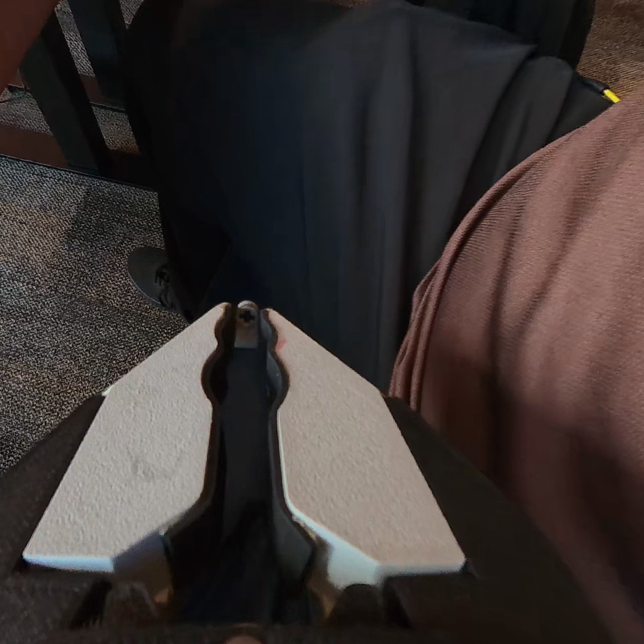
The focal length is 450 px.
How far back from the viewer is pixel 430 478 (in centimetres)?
7.9

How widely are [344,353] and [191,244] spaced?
0.28 m

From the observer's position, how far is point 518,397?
0.492 feet

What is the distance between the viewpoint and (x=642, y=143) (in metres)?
0.15

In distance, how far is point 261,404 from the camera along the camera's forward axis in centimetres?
32.0

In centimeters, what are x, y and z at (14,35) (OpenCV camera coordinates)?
(-12.9, -11.9, 17.5)

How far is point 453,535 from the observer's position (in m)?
0.07

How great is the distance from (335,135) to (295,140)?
2.5 centimetres

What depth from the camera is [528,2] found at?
64.0cm

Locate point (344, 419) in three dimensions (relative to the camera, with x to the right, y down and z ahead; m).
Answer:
(0.003, 0.020, 0.090)

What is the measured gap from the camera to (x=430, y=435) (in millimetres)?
89

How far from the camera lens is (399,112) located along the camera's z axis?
256 millimetres

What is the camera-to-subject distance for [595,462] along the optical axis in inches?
4.94

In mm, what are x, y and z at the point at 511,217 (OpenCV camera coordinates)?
(69, -39, 190)
